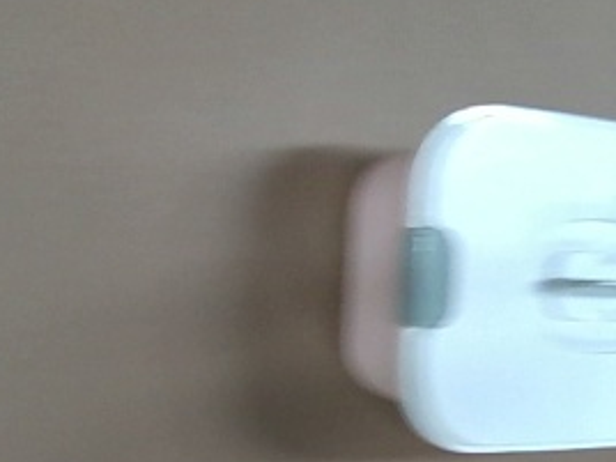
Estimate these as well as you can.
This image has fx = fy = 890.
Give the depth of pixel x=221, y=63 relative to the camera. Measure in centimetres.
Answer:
69.0
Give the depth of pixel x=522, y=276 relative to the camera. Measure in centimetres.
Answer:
61.9
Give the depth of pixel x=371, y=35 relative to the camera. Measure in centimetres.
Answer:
74.5
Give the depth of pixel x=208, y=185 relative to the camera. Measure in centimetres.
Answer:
68.4
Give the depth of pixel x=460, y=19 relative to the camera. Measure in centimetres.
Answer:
78.2
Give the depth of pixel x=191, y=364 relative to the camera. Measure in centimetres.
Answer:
67.6
